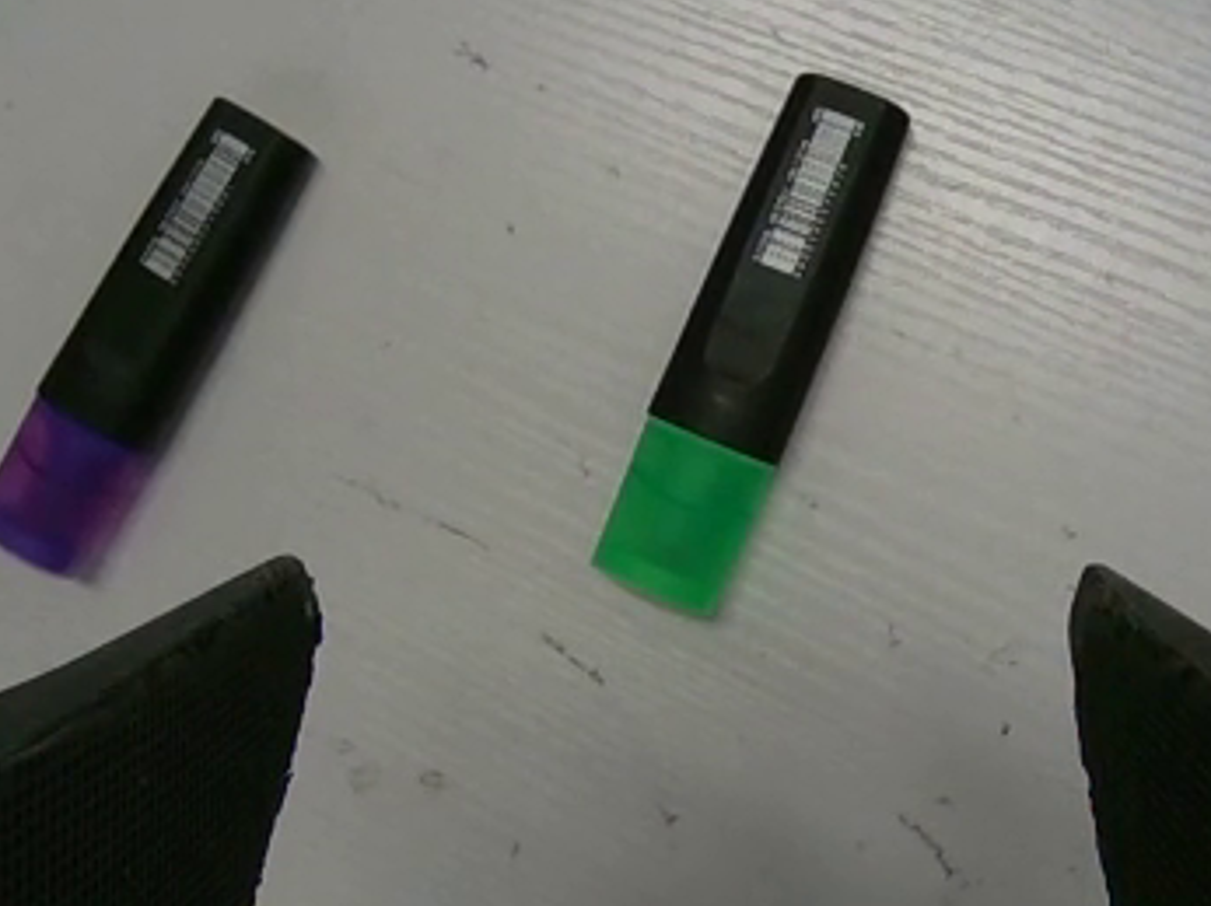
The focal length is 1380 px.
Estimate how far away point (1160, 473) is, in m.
0.261
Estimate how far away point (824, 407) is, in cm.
27.2
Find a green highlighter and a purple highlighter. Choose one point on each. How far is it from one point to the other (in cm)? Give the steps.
Green highlighter: at (754, 344), depth: about 26.0 cm
Purple highlighter: at (145, 337), depth: about 28.0 cm
Offset across the image: about 12.5 cm
Depth offset = 28.0 - 26.0 = 2.0 cm
Total distance = sqrt(offset across the image^2 + depth offset^2) = sqrt(12.5^2 + 2.0^2) = 12.7 cm
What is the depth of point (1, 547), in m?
0.284
